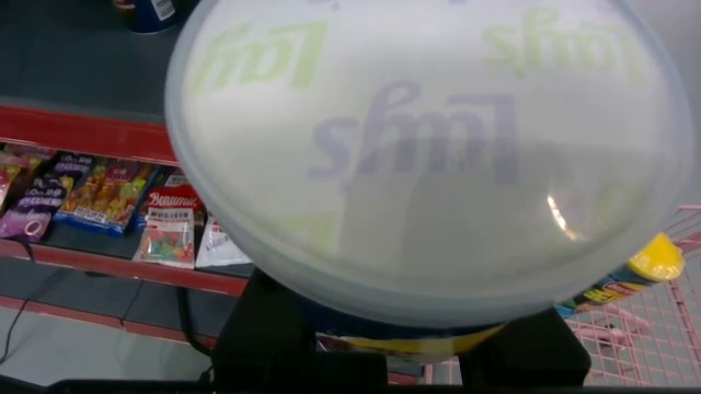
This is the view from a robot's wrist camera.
So which is further, the spot at pixel (196, 206) or the spot at pixel (671, 255)? -> The spot at pixel (196, 206) is farther.
So which is further, the spot at pixel (124, 38) or the spot at pixel (179, 338)? -> The spot at pixel (179, 338) is farther.
So which is further, the spot at pixel (125, 262) or the spot at pixel (104, 76)? -> The spot at pixel (125, 262) is farther.
The spot at pixel (185, 311) and the spot at pixel (104, 76): distance (centimetres)? A rough figure will do. -> I get 85 centimetres.
Let me know the depth of the spot at pixel (185, 311). Answer in centimetres. A rough figure will do. -> I'd say 107 centimetres.
Could you work out the distance between the spot at pixel (124, 38) and the spot at pixel (125, 262) (centimetres)? A rough figure will do. -> About 47 centimetres.
Could you work out the distance between the spot at pixel (179, 338) and the spot at pixel (196, 206) (centimetres)? A rough figure will do. -> Approximately 53 centimetres.
